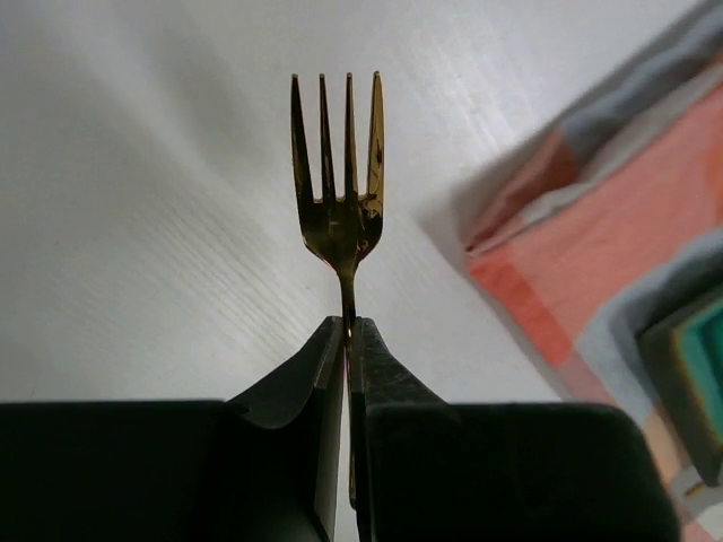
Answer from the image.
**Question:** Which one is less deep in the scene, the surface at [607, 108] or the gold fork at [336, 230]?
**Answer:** the gold fork at [336, 230]

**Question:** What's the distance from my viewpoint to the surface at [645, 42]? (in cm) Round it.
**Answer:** 19 cm

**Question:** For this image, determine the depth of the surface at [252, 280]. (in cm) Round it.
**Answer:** 20 cm

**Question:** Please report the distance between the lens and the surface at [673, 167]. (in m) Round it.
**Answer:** 0.21 m

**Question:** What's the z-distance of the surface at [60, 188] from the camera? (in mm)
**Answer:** 169 mm

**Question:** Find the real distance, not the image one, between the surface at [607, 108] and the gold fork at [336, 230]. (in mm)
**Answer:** 146 mm

